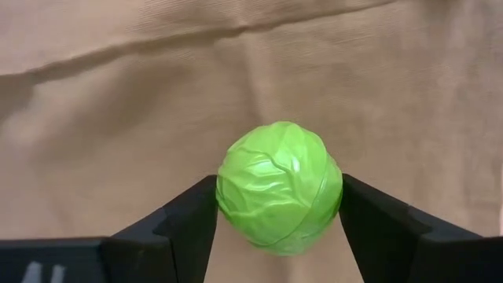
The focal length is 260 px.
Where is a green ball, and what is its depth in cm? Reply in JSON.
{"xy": [280, 181], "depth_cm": 8.7}
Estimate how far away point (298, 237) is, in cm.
9.0
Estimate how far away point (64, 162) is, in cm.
12.8
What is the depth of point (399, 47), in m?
0.11
